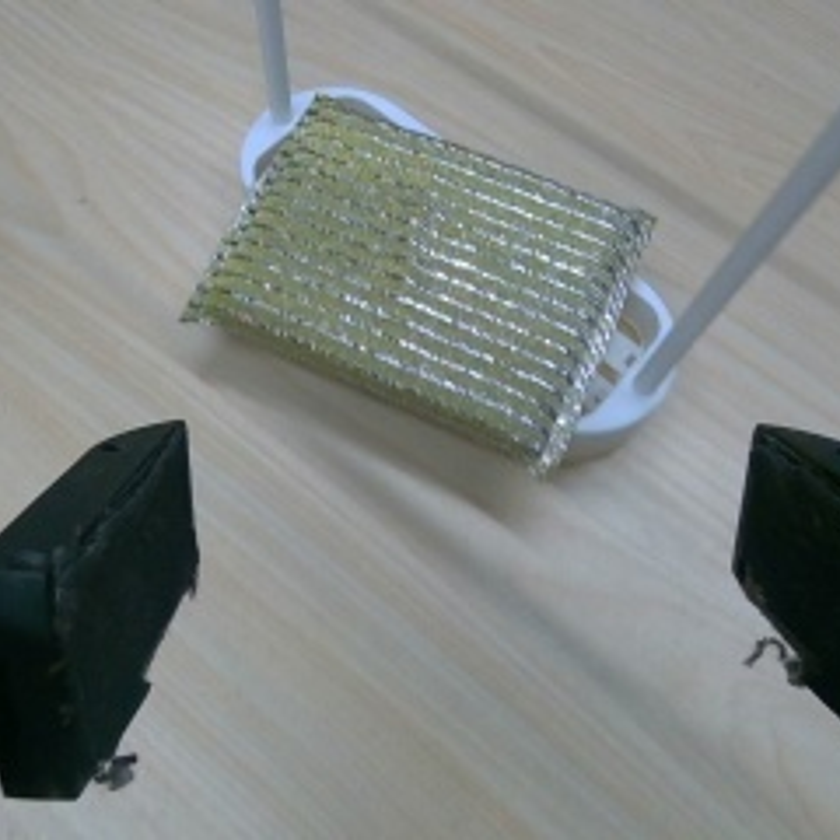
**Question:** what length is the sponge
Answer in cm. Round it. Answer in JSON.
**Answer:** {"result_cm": 12}

